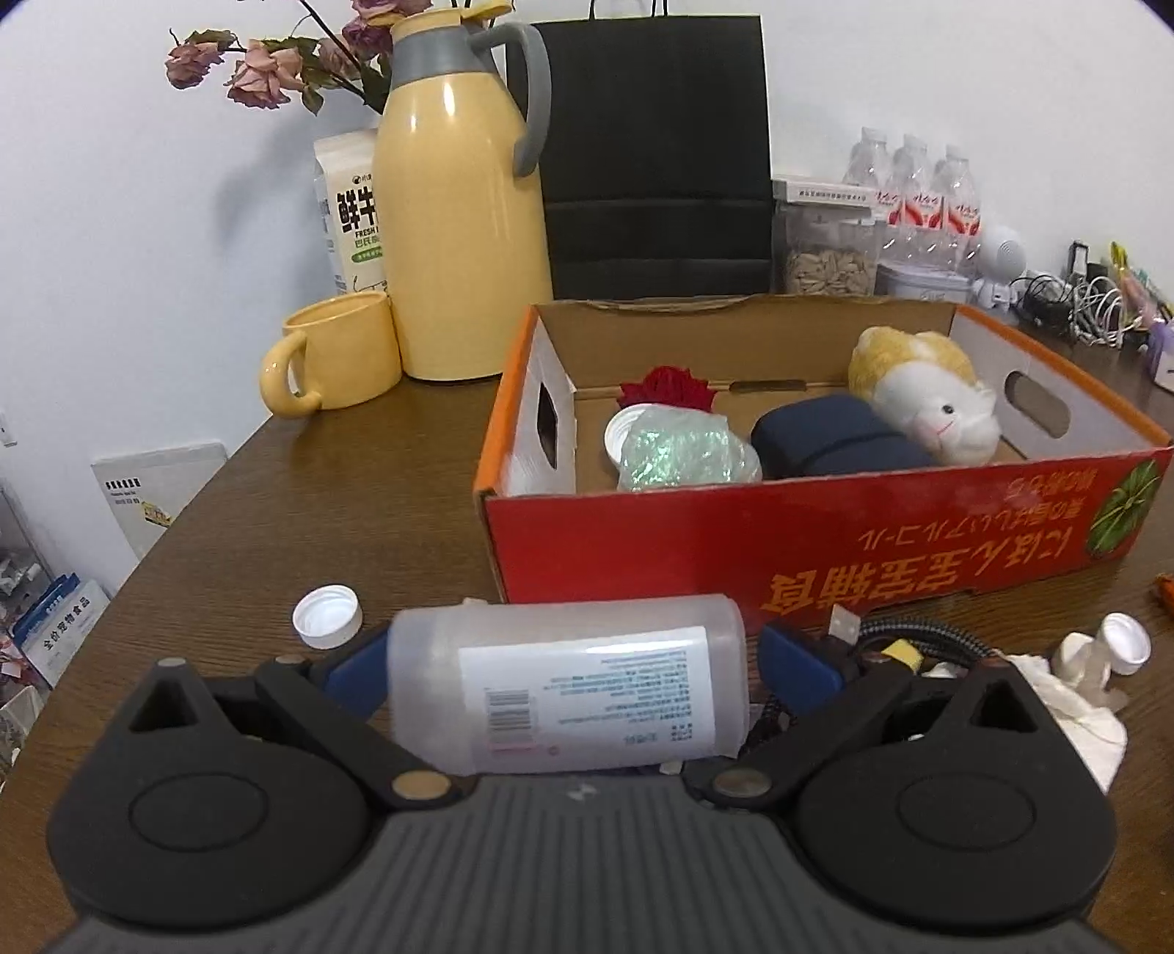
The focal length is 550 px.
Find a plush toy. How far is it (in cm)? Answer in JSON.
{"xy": [925, 397], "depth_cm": 25.5}
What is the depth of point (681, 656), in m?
0.115
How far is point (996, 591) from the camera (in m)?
0.187
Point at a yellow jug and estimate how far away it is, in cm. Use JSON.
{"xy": [463, 206], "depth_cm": 35.6}
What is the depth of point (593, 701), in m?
0.113
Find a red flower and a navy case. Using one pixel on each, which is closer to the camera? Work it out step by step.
Red flower: at (668, 386), depth ≈ 30.4 cm
Navy case: at (830, 441), depth ≈ 23.9 cm
Depths: 23.9 < 30.4
Closer to the camera: navy case
